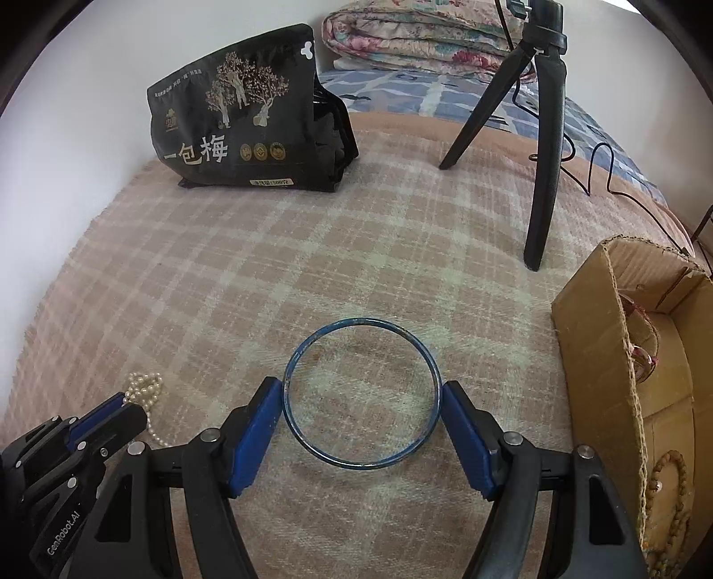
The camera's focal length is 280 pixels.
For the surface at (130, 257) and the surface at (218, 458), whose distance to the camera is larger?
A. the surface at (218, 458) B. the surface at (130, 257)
B.

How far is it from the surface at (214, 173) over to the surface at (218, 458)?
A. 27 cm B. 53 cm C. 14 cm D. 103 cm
A.

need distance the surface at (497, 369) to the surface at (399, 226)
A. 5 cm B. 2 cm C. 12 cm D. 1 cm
C.

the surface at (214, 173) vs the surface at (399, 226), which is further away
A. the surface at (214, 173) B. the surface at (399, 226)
A.

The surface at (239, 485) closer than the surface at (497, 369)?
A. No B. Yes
B.

